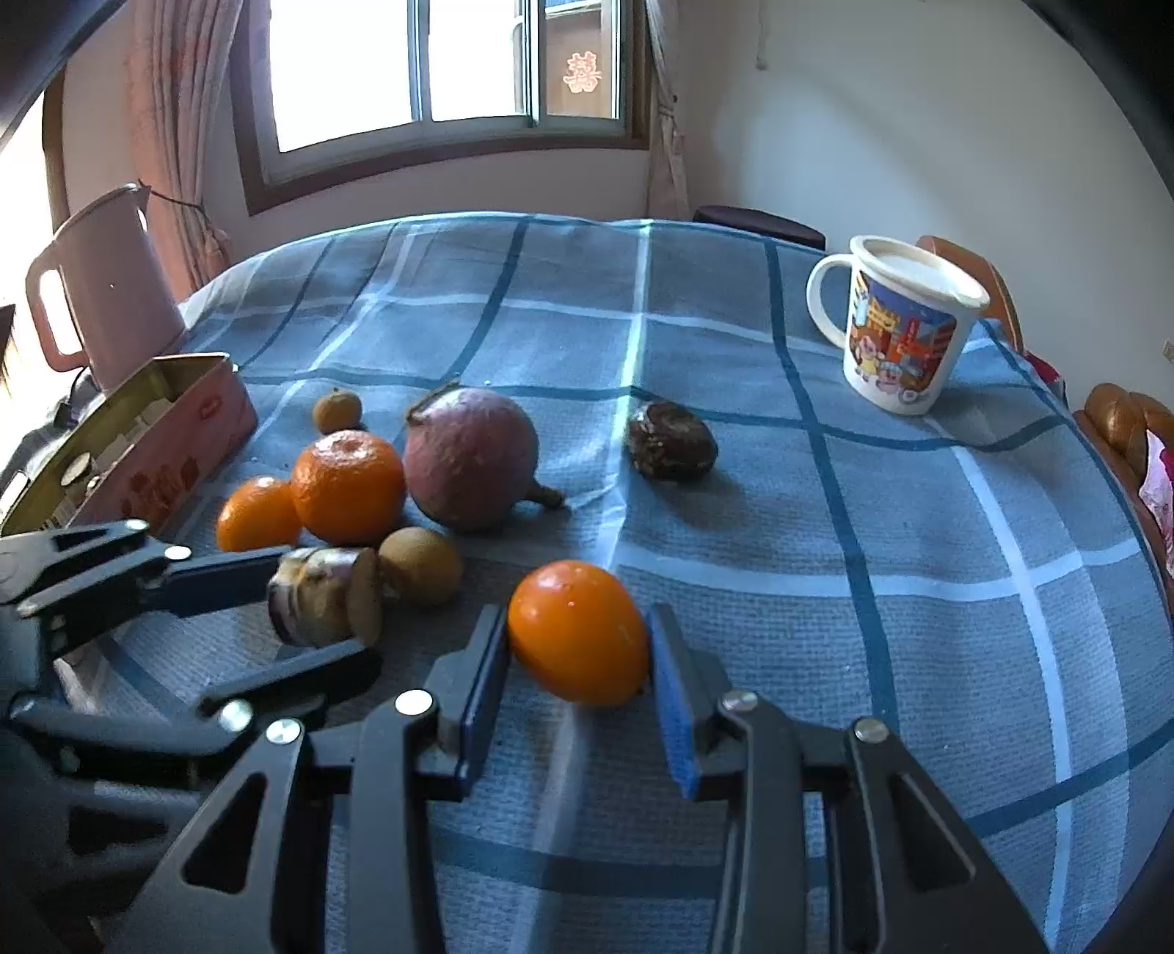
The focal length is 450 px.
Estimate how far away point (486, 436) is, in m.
0.141
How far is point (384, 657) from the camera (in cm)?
13.1
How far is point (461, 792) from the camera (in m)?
0.065
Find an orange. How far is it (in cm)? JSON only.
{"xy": [577, 627], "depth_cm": 10.3}
